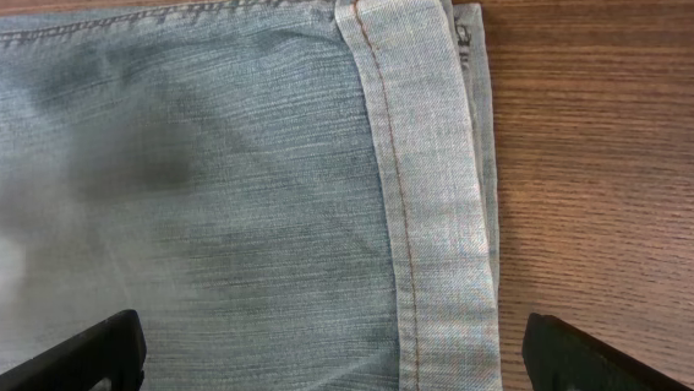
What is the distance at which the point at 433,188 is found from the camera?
0.150m

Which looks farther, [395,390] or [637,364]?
[395,390]

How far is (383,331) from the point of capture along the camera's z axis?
159mm

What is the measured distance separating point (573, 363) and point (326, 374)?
109 millimetres

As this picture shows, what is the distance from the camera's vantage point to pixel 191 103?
170 millimetres

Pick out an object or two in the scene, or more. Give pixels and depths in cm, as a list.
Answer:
- wide turned hem [426, 175]: 14.9 cm

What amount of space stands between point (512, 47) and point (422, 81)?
1.44 inches

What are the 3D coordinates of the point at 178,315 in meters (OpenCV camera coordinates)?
(-0.075, 0.053, 0.177)

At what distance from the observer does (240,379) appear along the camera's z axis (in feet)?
0.564

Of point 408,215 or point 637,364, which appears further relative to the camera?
point 408,215

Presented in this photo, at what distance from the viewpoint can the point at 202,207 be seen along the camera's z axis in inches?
6.76

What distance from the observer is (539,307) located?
5.82 inches

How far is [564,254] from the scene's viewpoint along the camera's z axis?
14.5 cm

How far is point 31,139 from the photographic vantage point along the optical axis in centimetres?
18.8

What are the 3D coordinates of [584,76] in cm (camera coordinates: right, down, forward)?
(8.5, -4.2, 14.1)

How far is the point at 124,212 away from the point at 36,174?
0.053m

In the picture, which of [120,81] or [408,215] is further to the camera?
[120,81]
